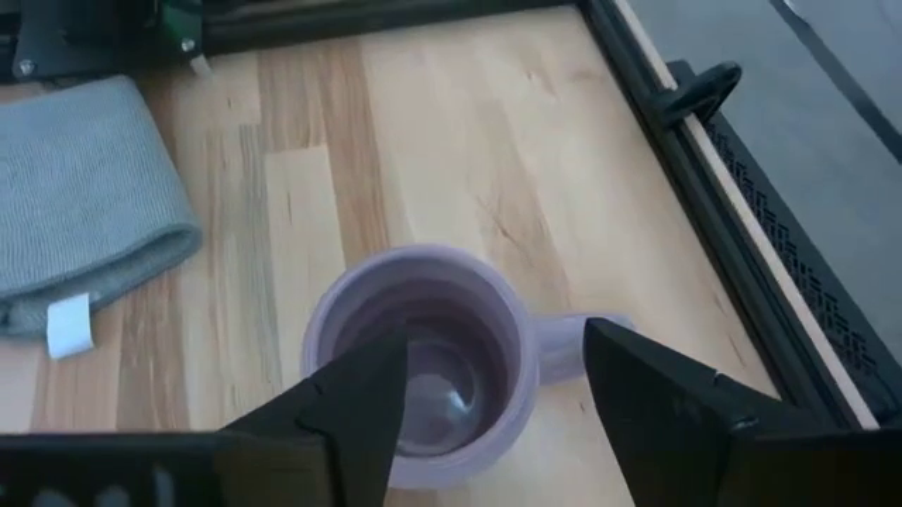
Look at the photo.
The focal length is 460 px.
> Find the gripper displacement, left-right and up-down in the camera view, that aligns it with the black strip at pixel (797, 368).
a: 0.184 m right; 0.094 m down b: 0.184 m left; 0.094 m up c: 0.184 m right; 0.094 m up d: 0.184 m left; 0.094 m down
a
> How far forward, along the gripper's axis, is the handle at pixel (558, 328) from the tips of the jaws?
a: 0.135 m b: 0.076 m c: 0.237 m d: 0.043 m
a
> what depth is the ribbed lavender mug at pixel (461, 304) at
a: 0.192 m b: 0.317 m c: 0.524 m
a
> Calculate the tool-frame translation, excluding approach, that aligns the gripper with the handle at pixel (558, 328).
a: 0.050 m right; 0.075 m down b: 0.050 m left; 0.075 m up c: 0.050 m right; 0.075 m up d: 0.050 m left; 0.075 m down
a
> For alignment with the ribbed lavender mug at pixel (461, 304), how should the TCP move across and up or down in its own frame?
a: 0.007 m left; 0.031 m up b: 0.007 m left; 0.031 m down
b
